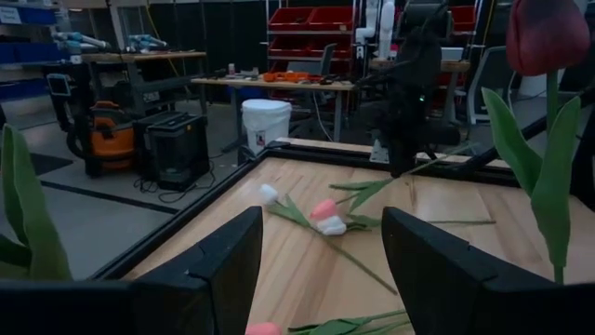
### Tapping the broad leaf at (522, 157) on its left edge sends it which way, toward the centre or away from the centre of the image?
away from the centre

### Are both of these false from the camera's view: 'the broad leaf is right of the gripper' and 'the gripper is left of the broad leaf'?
no

